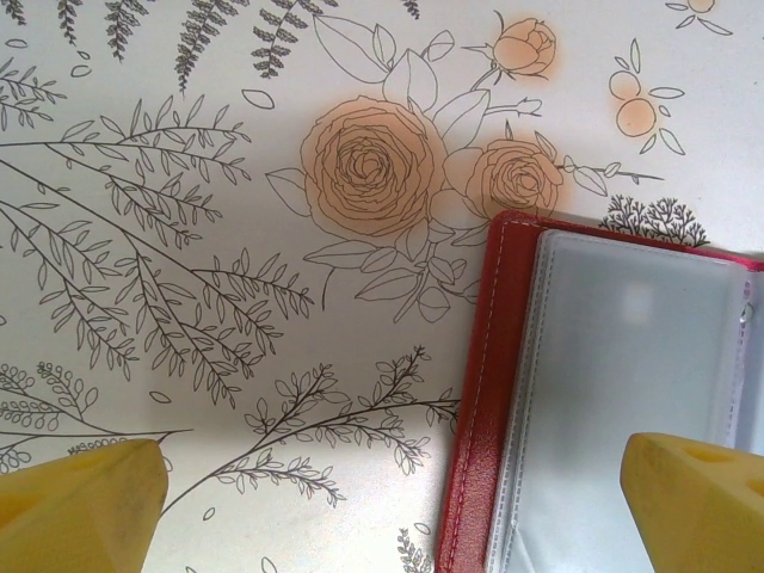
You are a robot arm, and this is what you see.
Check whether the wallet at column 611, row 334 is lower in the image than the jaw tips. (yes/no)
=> no
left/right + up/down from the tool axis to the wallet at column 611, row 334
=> 62 millimeters to the right, 3 millimeters up
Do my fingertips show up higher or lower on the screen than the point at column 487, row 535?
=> higher
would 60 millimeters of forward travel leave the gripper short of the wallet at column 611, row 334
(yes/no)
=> no
